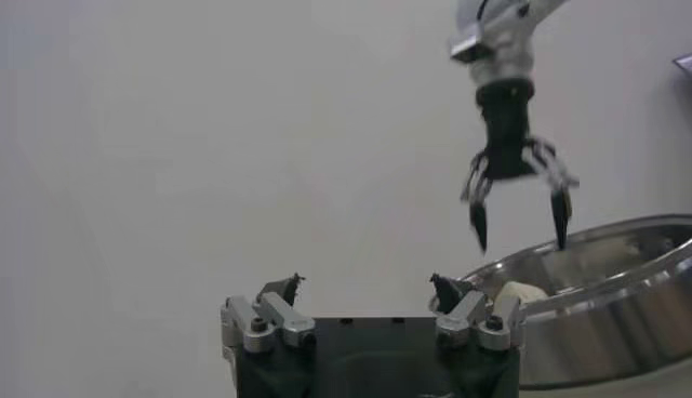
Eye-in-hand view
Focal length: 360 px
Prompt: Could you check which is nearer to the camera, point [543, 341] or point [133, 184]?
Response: point [543, 341]

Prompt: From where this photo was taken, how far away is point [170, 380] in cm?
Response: 66.7

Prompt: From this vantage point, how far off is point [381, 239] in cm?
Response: 74.8

